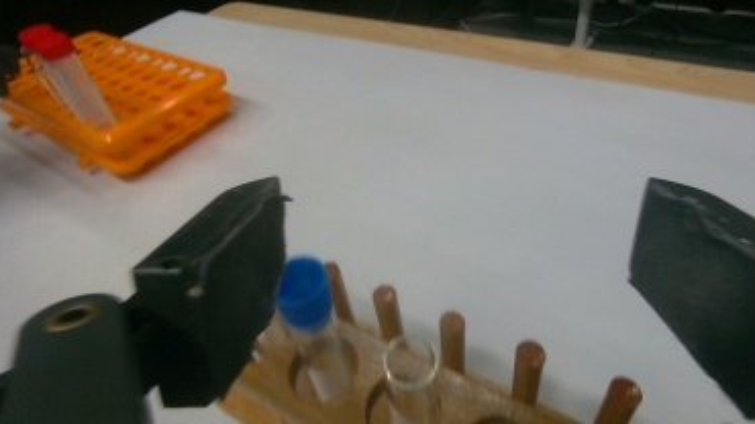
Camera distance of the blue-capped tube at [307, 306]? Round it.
Approximately 12 centimeters.

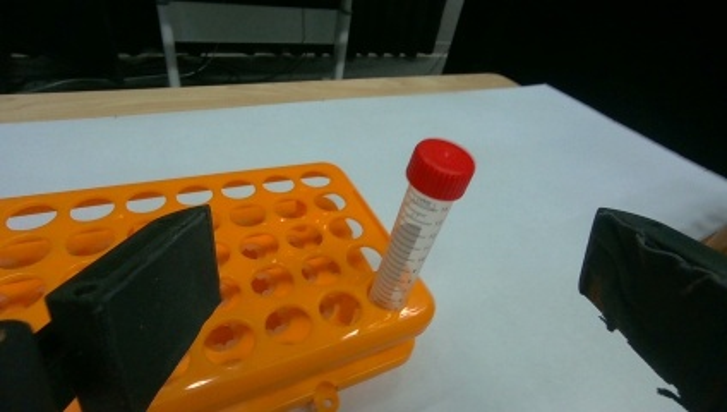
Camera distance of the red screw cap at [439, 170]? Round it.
Approximately 12 centimeters.

